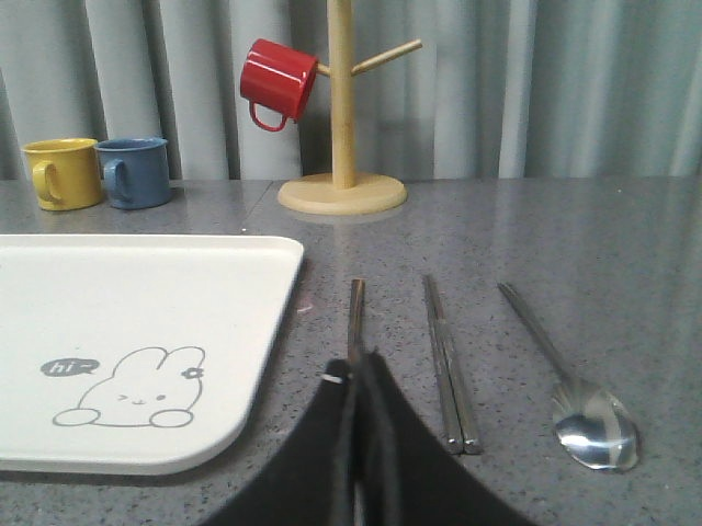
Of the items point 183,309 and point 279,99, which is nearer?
point 183,309

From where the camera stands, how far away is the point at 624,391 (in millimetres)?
278

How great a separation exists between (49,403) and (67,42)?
1.822 feet

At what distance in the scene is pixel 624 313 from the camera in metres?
0.355

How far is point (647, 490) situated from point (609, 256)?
263 mm

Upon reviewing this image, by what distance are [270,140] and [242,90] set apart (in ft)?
0.430

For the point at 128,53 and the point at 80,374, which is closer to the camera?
the point at 80,374

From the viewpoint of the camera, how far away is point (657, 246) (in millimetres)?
469

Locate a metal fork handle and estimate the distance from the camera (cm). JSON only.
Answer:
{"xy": [357, 312], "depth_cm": 35.9}

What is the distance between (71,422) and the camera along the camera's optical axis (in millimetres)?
260

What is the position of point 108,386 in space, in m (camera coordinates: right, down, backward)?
(-0.126, 0.072, -0.287)

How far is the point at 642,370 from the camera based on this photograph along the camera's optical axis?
0.970ft

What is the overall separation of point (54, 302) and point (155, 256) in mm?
92

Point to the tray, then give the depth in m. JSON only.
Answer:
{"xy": [144, 318], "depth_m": 0.355}

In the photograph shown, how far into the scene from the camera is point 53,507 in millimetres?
215

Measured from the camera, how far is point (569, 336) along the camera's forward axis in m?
0.330

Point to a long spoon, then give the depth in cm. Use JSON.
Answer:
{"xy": [570, 400], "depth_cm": 27.1}

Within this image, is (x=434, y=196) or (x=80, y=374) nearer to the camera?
(x=80, y=374)

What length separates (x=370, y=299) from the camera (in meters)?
0.380

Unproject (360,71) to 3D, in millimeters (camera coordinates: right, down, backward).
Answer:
(14, -193, -586)
